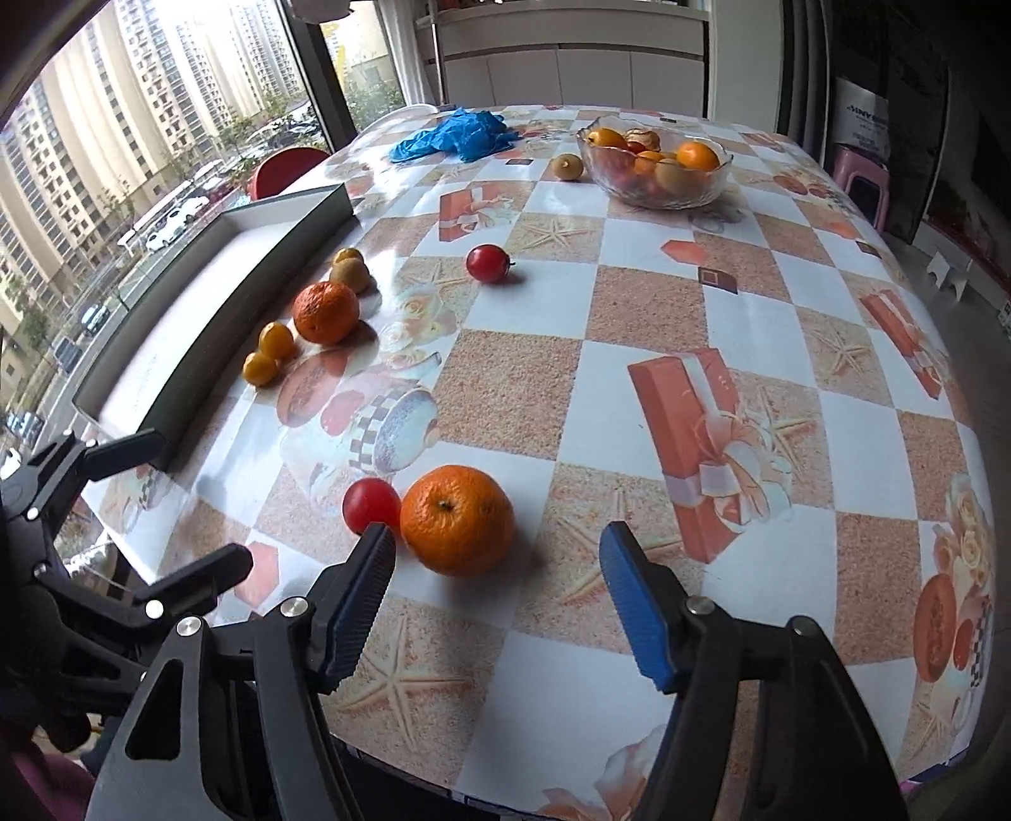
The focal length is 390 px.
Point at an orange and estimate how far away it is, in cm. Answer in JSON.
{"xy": [454, 514], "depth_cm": 11.2}
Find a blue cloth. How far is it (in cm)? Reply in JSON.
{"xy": [472, 135], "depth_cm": 33.0}
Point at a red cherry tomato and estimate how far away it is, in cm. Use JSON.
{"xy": [490, 263], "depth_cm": 20.0}
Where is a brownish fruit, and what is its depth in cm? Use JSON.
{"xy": [567, 167], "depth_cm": 26.5}
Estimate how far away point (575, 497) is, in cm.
14.0
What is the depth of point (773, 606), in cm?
10.3
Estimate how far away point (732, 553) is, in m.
0.118
